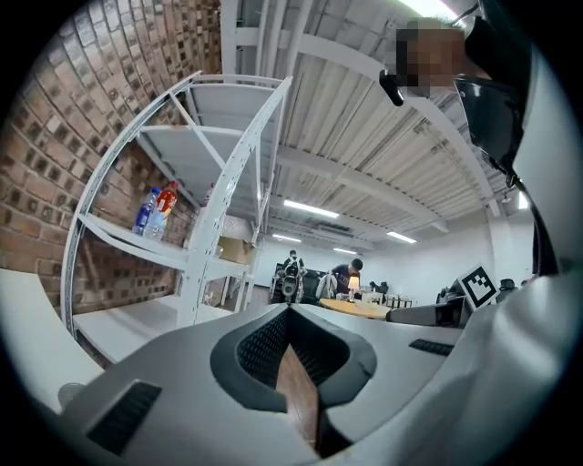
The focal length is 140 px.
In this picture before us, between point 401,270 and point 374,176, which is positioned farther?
point 401,270

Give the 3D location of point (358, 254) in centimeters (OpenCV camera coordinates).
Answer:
(272.4, 97.4, 534.0)

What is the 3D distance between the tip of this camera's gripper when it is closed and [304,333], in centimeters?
3.5

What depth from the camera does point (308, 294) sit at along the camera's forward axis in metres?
2.772

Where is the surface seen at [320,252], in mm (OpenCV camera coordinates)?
(1066, 838, 5211)

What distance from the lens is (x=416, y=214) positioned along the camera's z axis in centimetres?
263.0

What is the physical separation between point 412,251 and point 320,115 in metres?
5.177

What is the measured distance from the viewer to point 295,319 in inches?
3.51

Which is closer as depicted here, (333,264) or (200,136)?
(200,136)

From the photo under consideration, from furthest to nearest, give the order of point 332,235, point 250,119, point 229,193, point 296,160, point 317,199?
point 332,235 → point 317,199 → point 296,160 → point 250,119 → point 229,193

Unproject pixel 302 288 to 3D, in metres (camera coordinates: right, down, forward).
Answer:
(0.223, 1.255, 2.831)

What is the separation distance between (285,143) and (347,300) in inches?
107.68

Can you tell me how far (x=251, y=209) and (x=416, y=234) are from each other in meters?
5.197

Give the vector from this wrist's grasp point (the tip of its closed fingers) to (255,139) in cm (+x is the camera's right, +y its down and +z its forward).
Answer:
(-12.4, -33.9, 26.8)

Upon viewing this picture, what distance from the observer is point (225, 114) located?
68.4cm

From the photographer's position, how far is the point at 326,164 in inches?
87.75

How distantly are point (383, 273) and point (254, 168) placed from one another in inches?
222.93

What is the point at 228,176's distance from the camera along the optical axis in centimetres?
30.0

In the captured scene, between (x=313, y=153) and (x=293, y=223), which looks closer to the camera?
(x=313, y=153)

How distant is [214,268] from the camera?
0.320 metres

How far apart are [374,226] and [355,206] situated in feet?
4.577

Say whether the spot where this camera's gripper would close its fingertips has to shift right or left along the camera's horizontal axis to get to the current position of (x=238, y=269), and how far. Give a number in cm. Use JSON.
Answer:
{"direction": "left", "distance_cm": 28.4}

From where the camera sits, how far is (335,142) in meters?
1.916

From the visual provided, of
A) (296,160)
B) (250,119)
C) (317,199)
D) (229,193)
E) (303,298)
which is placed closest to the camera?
(229,193)

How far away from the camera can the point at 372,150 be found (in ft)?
6.113

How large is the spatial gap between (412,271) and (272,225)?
203.80 inches

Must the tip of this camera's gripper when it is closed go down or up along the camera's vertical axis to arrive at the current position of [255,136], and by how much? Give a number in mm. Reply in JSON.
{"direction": "up", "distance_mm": 347}
